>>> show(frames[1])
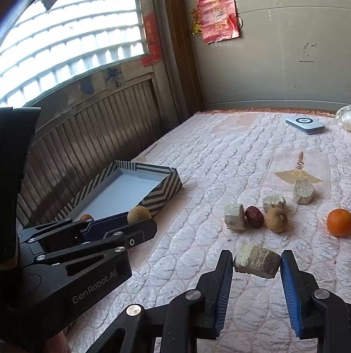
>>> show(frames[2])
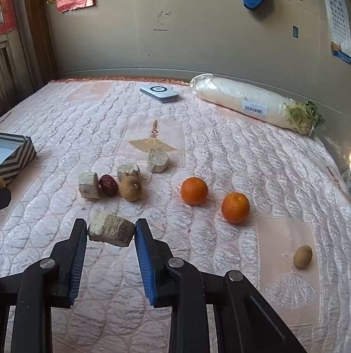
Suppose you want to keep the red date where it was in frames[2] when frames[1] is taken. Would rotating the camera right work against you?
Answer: No
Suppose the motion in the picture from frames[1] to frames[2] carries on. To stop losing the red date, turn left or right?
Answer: Left
